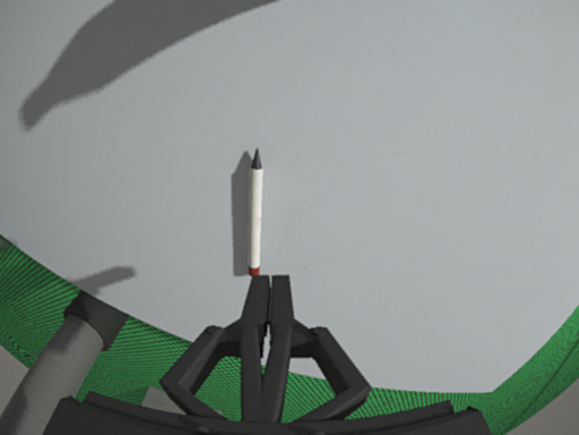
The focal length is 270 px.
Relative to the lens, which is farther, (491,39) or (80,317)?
(80,317)

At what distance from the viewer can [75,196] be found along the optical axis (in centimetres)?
22.3

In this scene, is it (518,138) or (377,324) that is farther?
(377,324)

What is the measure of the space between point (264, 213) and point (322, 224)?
0.158ft

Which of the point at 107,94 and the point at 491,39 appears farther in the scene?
the point at 107,94

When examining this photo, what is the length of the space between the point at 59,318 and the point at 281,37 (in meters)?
2.187

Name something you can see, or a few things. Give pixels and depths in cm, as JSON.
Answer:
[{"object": "pen", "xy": [255, 213], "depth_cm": 20.7}]

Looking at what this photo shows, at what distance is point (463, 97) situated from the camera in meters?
0.165

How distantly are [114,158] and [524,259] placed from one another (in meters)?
0.428

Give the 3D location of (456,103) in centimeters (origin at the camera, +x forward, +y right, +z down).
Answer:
(16.7, 12.6, -8.6)

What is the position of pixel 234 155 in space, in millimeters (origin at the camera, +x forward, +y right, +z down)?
(198, -41, -46)

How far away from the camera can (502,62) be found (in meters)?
0.146

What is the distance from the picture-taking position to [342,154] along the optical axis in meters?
0.193

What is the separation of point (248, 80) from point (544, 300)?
44.5cm

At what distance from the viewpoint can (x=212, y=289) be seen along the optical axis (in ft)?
0.847

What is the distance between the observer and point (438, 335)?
0.275 meters

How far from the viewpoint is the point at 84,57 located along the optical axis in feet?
0.531

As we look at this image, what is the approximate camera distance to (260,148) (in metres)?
0.195
